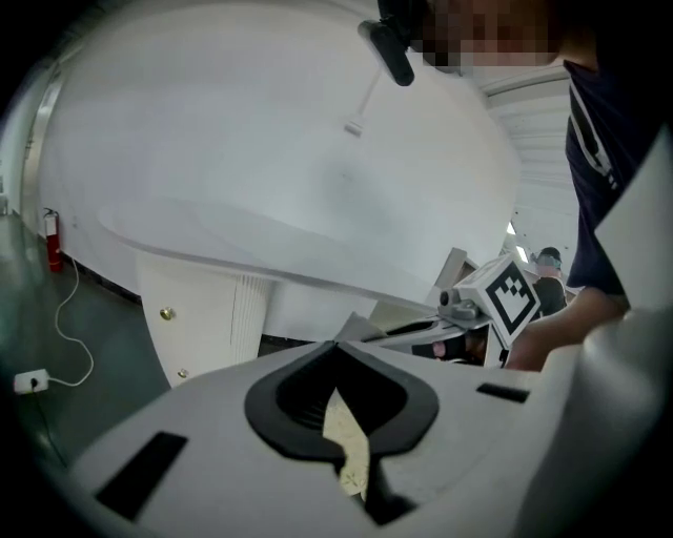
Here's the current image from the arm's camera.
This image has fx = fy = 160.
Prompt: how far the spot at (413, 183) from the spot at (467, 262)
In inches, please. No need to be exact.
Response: 28

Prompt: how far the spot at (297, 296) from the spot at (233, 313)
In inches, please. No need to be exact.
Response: 22

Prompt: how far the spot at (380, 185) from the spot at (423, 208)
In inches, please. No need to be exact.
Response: 13

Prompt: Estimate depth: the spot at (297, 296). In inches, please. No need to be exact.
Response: 34

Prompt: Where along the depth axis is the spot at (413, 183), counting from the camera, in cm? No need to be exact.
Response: 80

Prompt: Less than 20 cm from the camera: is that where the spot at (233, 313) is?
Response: no

